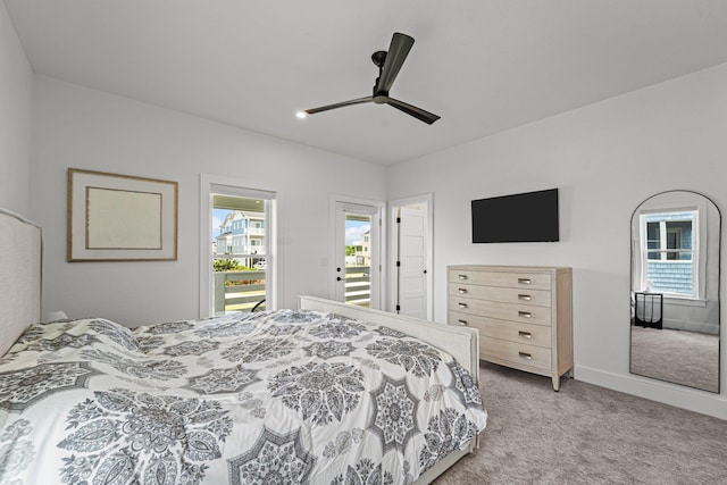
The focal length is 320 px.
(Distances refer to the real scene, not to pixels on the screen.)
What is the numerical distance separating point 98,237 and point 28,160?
0.71 meters

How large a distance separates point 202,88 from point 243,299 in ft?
7.06

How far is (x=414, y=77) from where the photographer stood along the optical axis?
99.2 inches

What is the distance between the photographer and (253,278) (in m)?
3.70

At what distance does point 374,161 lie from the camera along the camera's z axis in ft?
15.9

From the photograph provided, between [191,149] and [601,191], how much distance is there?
13.1 ft

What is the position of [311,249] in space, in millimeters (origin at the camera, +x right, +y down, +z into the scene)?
(-669, 88, 4141)

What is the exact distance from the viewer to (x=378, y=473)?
132cm

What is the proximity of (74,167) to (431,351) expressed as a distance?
123 inches

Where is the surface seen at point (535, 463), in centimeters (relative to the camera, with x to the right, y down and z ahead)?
(99, 128, 185)

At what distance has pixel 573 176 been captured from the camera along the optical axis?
3164 mm

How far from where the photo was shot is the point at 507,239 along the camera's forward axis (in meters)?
3.60

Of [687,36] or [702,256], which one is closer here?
[687,36]

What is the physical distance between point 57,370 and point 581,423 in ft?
9.74

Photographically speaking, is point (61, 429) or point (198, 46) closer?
point (61, 429)

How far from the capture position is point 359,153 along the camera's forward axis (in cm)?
448

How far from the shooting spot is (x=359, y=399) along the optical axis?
4.43 ft

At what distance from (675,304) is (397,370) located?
2.65 meters

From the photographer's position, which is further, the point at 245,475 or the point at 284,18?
the point at 284,18

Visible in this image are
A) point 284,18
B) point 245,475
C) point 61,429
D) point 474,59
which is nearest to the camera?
point 61,429

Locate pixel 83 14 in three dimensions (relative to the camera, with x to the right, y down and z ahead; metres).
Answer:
(-1.64, -1.34, 1.87)

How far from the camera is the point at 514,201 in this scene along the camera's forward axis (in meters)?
3.56

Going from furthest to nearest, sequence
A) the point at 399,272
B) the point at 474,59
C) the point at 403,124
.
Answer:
the point at 399,272, the point at 403,124, the point at 474,59
